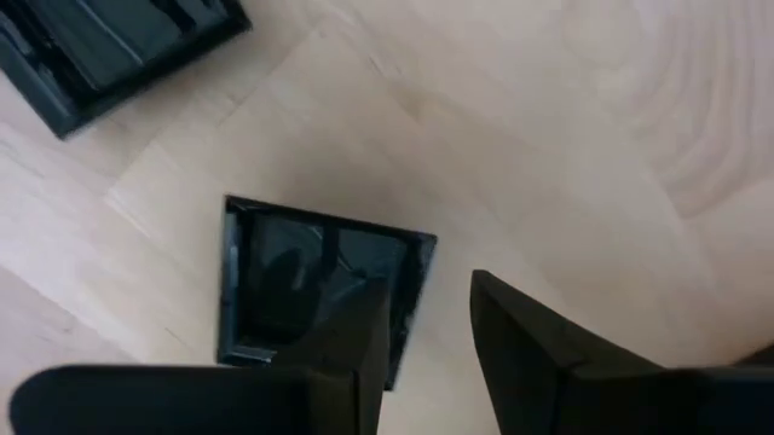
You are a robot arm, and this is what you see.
Prompt: Alignment to the small square plate located at <317, 290>, two components please: lateral and vertical. Measure in inches.
Response: Shift it 1.4 inches to the left and 0.6 inches down.

Prompt: How far in front of the tool tip does the small square plate located at <317, 290> sit along the gripper's axis, ignoring sideways offset? Measure in inches.
Response: 0.9 inches.

